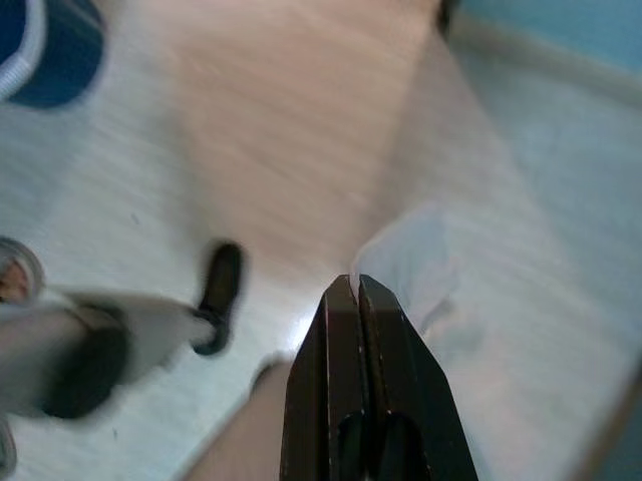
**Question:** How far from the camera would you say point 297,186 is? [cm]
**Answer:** 66.7 centimetres

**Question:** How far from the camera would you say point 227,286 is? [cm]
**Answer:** 65.3 centimetres

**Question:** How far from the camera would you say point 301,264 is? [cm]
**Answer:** 66.8 centimetres

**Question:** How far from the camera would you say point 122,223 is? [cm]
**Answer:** 70.2 centimetres

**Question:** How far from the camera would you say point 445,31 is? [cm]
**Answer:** 65.4 centimetres

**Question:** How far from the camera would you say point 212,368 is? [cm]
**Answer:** 68.8 centimetres

